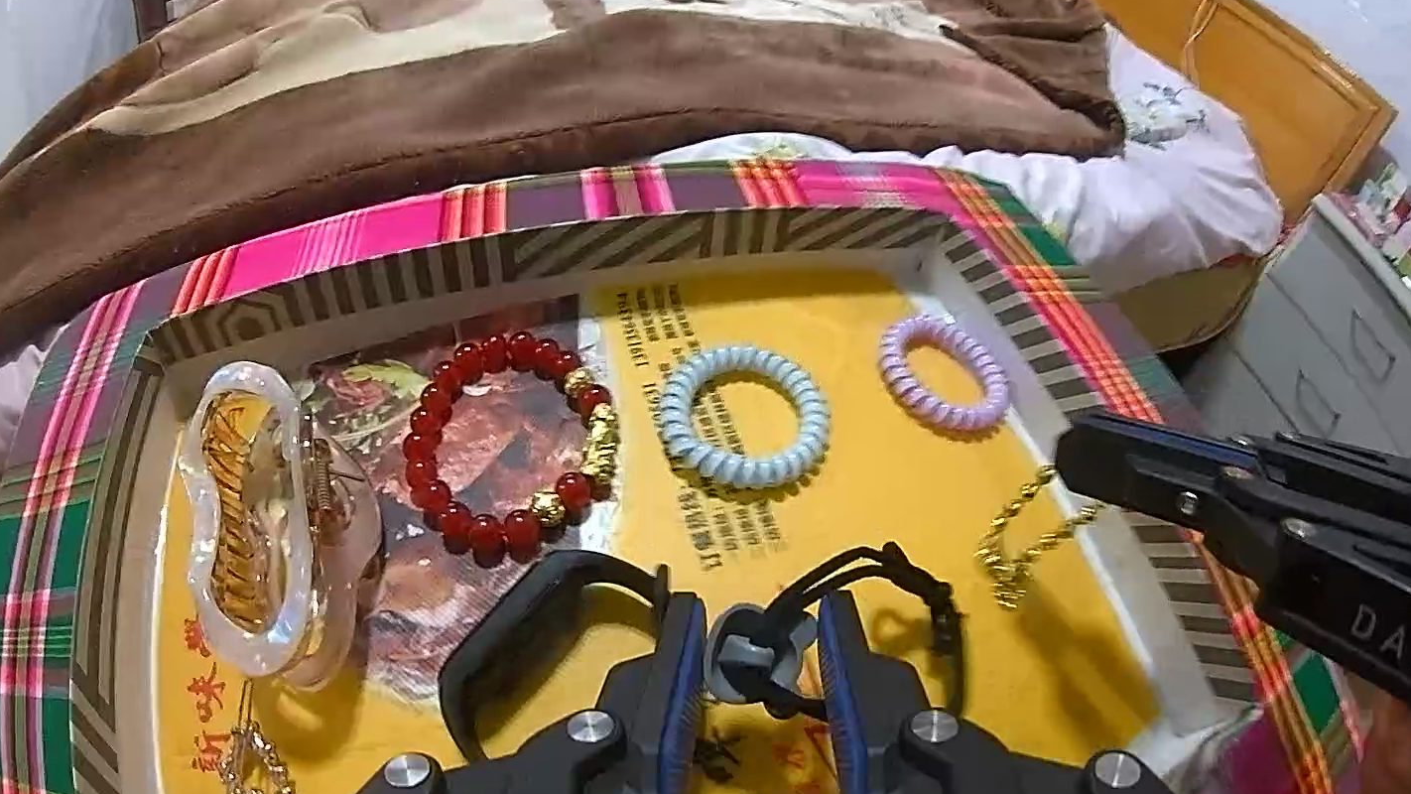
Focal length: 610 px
1. If you stood behind the camera looking the way it points, which hand would be on the side of the purple coil: left or right? Return JSON.
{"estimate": "right"}
2. From the viewpoint of someone looking out from the camera, is the purple coil on their left or right? Return JSON.
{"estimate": "right"}
